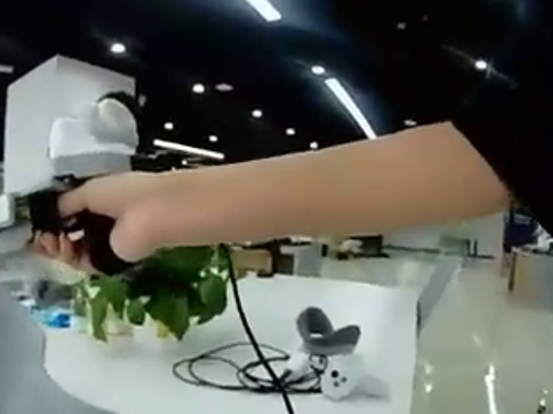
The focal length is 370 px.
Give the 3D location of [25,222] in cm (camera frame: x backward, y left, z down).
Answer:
(-23.5, 18.7, 0.8)

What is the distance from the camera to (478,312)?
416.2 cm

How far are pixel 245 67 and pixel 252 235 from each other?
448.8cm

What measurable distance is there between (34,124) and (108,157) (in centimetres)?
373.8

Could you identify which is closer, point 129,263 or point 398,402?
point 129,263

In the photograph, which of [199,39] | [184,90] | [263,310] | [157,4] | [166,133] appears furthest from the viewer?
[166,133]

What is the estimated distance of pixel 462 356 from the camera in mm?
2886

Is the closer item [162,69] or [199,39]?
[199,39]

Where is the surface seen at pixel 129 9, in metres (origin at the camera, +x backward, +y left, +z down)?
(-2.994, 1.223, -1.919)

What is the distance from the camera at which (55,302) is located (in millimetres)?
840

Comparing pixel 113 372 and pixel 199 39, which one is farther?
pixel 199 39

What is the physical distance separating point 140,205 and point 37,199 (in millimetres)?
84

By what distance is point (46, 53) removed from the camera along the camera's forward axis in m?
3.26

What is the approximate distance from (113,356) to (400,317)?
0.93m

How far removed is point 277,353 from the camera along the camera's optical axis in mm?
826

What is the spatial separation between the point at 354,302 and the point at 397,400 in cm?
78.9

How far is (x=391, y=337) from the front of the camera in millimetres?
989

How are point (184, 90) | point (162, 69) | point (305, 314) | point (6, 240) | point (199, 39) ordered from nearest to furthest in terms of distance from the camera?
point (6, 240) → point (305, 314) → point (199, 39) → point (162, 69) → point (184, 90)

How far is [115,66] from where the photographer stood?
12.596 feet

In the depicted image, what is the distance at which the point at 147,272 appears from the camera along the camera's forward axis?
72.1 cm

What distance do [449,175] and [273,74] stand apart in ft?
15.36

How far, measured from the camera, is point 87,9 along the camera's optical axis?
9.234ft

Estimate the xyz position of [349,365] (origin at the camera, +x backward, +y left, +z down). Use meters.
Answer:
(-0.646, -0.151, 0.283)
